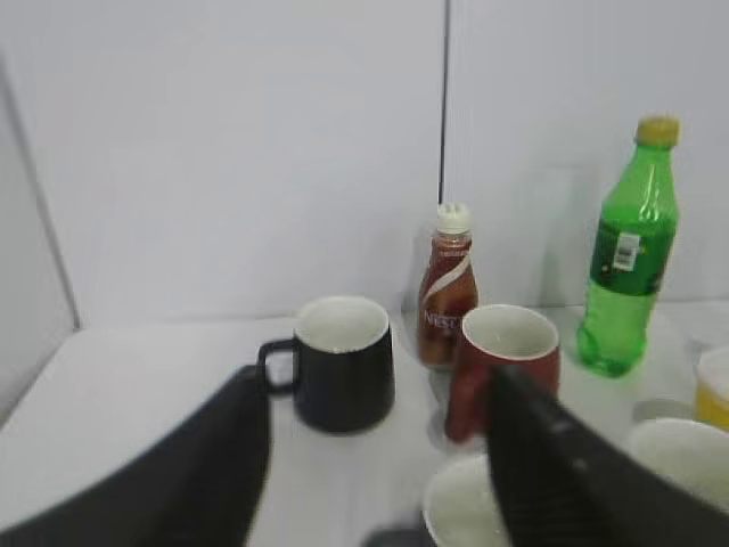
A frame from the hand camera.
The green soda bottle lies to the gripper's right.
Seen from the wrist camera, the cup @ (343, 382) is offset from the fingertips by 2.1cm to the left.
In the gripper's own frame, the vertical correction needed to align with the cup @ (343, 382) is 18.1cm down.
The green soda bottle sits 46.5cm from the camera.
